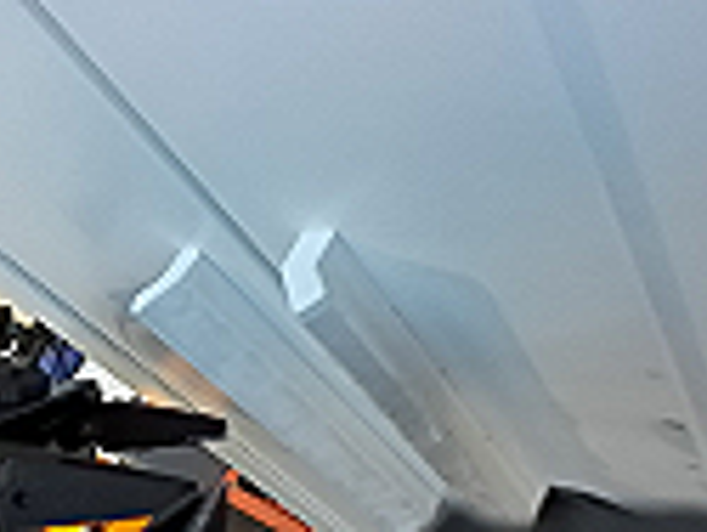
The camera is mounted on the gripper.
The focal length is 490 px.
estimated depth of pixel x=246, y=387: 8.0 inches
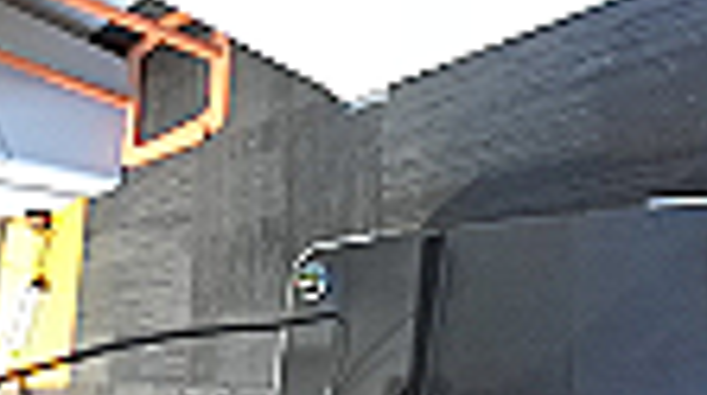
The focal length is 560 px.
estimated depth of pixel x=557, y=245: 25.2 inches
